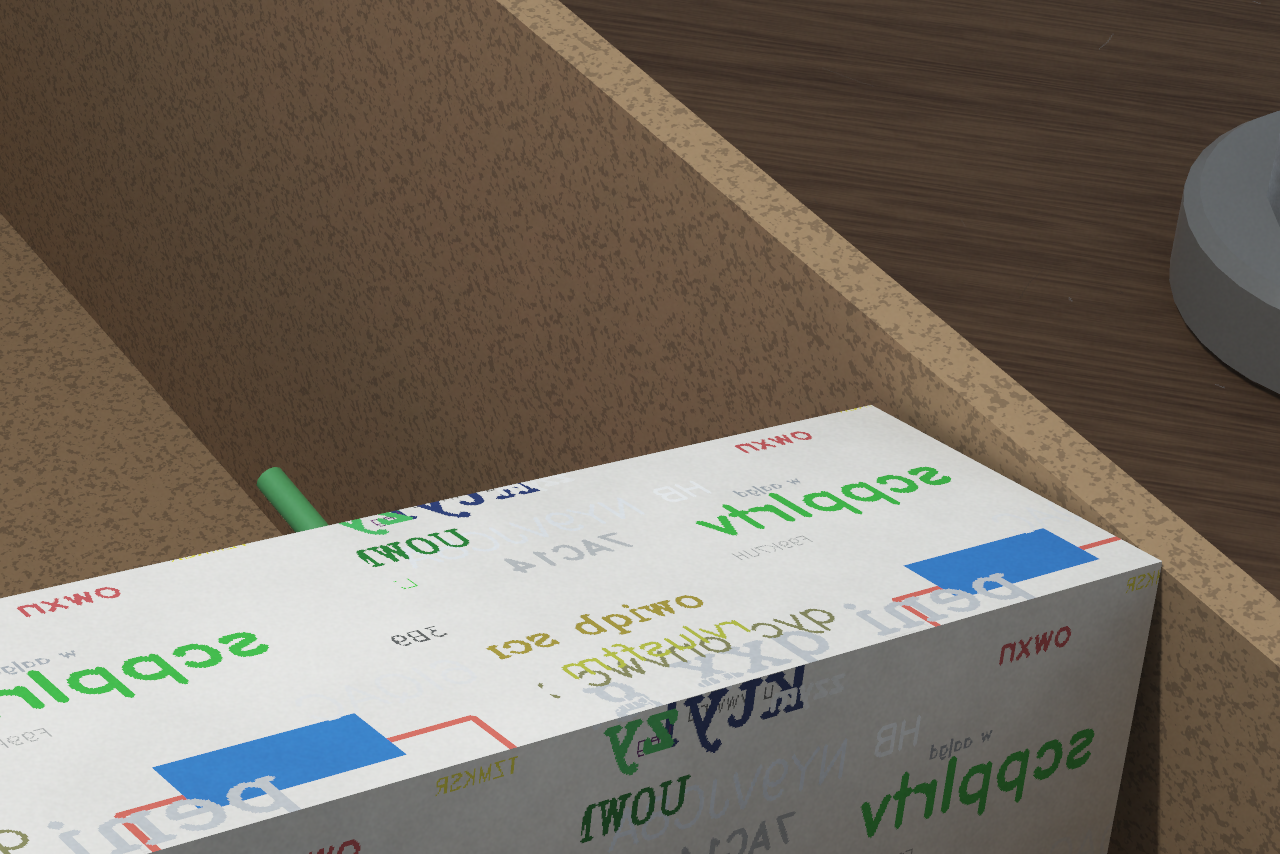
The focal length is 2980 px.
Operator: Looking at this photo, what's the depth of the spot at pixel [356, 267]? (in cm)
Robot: 66.8 cm
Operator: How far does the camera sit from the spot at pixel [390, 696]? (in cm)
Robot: 39.0 cm
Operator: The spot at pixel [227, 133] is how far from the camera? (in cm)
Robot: 70.2 cm
